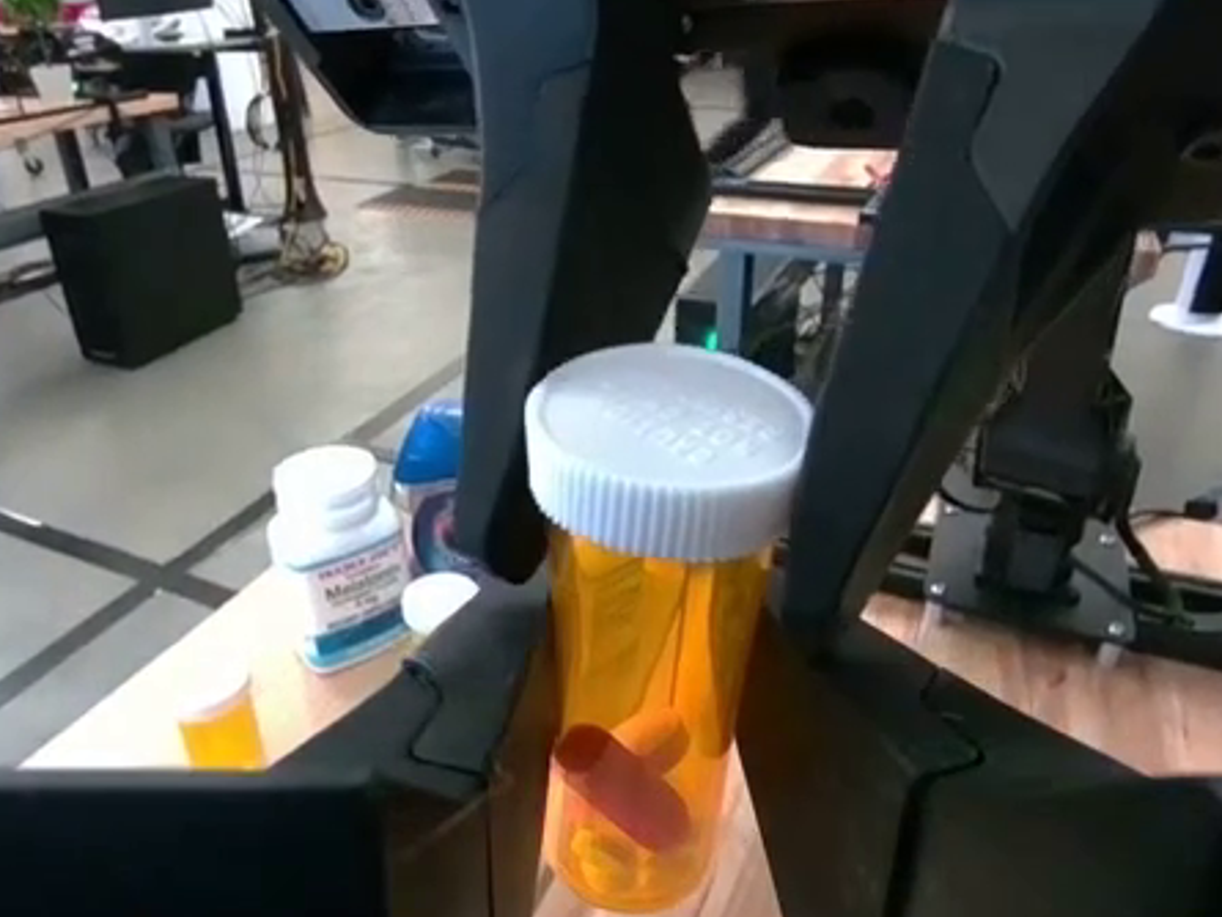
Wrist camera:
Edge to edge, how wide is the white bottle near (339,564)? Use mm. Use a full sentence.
The white bottle near (339,564) is roughly 50mm across.
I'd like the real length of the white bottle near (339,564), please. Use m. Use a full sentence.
Taking its longest dimension, the white bottle near (339,564) measures about 0.089m.
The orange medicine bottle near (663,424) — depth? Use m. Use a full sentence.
In camera coordinates, the orange medicine bottle near (663,424) has a depth of 0.085m.
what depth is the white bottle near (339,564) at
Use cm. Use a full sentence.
In camera coordinates, the white bottle near (339,564) has a depth of 34.7cm.
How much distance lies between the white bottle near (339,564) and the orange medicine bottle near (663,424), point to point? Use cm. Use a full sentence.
The distance of the white bottle near (339,564) from the orange medicine bottle near (663,424) is about 28.5cm.
